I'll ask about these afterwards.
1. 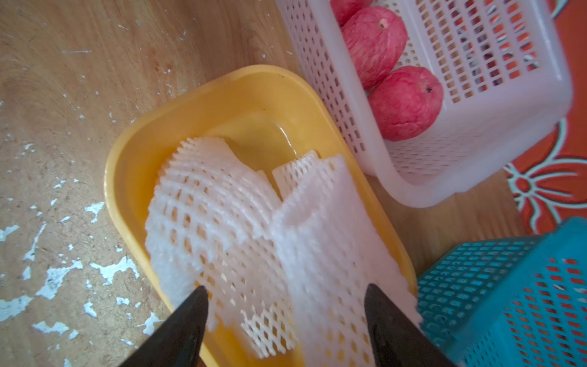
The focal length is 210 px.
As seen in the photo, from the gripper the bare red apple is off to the right.
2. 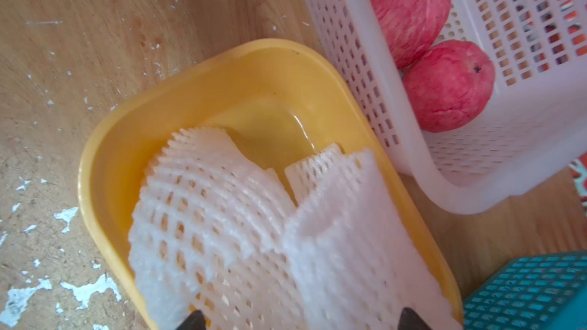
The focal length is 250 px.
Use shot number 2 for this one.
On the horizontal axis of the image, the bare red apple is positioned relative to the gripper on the right.
